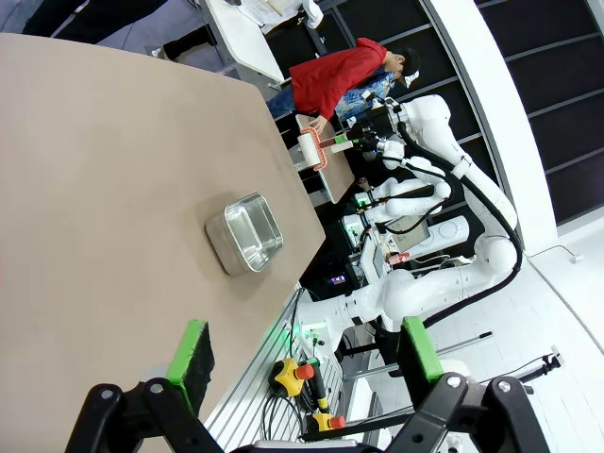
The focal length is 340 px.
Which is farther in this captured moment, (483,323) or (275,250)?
(483,323)

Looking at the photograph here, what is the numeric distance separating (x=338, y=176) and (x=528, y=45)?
3.62 m

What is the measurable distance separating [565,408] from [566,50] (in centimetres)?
444.0

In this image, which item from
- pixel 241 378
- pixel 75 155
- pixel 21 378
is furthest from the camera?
pixel 241 378

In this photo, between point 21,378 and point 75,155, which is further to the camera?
point 75,155

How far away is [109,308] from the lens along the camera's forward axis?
1.140ft

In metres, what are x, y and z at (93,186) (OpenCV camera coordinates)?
(-0.265, -0.058, 0.381)

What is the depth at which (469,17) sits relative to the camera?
3456mm

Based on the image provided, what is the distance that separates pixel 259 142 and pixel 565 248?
4.64 m

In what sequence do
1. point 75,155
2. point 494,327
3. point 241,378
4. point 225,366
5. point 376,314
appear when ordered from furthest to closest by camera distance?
point 494,327
point 376,314
point 241,378
point 225,366
point 75,155

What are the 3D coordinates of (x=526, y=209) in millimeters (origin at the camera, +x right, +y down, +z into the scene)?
(3126, -317, 4056)

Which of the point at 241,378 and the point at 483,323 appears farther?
the point at 483,323

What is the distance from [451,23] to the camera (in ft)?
11.62

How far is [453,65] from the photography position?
387.0 centimetres

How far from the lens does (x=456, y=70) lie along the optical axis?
12.740ft

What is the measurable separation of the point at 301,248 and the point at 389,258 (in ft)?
7.34

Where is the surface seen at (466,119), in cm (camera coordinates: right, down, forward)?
(224.2, -152.5, 411.4)

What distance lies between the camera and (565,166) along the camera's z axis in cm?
379.1

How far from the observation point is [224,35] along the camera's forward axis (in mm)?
1057

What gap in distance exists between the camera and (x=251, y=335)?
588mm

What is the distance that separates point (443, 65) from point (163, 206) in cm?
456.6

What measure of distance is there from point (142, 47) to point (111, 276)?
7.254ft

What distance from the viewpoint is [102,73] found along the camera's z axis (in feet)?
1.45
